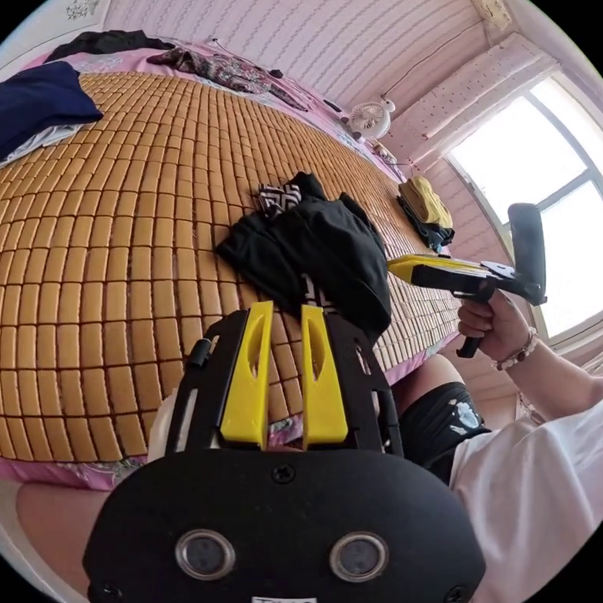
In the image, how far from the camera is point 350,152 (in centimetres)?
72.1

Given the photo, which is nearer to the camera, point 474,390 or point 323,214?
point 323,214

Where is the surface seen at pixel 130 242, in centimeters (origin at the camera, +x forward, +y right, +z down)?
(16.9, -16.9, -5.9)

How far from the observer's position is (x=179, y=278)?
0.19 metres

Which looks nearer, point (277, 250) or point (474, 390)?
point (277, 250)

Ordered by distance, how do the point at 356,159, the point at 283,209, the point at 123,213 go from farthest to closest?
the point at 356,159 → the point at 283,209 → the point at 123,213

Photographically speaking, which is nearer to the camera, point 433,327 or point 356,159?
point 433,327

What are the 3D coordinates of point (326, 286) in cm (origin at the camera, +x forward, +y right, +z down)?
(25.4, 3.0, -1.8)

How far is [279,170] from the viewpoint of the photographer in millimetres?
376

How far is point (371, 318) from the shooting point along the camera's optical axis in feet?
0.86

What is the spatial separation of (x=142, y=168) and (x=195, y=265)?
0.546ft

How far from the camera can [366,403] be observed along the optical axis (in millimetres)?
70

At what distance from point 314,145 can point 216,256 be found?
0.54 m

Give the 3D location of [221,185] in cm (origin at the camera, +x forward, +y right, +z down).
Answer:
(26.8, -11.2, -16.5)

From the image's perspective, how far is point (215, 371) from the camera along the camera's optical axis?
76 mm

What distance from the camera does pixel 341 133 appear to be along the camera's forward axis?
2.683 ft

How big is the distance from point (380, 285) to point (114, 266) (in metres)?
0.30

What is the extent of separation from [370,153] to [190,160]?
1.05 meters

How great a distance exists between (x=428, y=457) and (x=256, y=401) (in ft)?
1.25

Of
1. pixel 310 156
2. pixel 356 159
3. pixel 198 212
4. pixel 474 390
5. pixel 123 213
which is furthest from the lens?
pixel 474 390

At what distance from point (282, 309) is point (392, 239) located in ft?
1.47

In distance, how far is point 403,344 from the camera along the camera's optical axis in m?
0.38

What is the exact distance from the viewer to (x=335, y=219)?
10.79 inches
